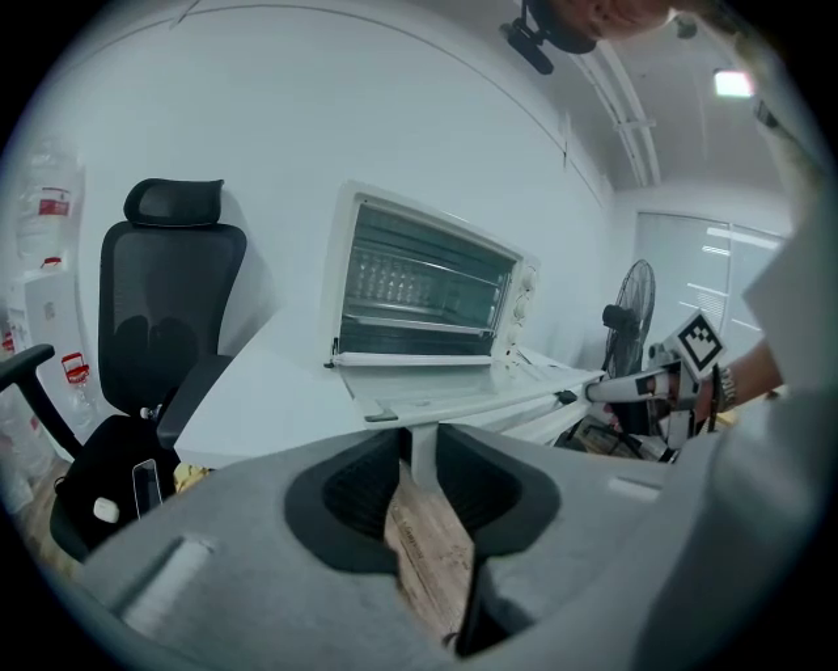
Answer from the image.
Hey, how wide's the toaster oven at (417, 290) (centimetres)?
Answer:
24.9 centimetres
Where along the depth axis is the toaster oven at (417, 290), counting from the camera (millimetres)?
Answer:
551 millimetres
